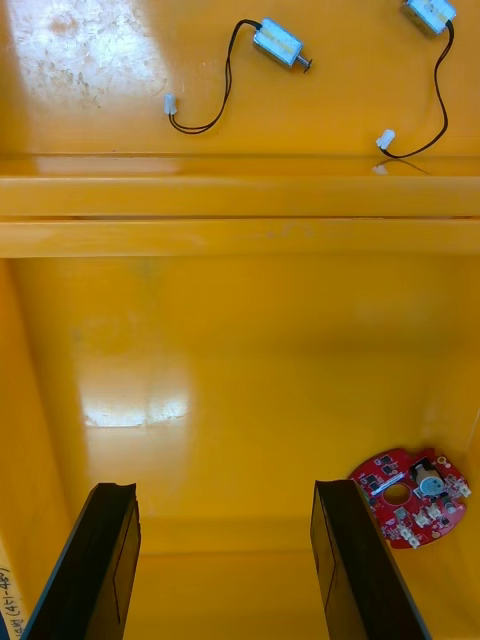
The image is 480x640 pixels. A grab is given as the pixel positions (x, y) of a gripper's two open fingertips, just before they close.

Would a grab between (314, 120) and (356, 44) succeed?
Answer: No

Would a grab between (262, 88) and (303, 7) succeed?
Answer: Yes

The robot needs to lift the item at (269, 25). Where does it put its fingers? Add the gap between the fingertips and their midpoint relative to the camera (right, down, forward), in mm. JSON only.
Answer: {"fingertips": [[265, 85], [302, 11]], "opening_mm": 34, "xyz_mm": [25, -122, 182]}

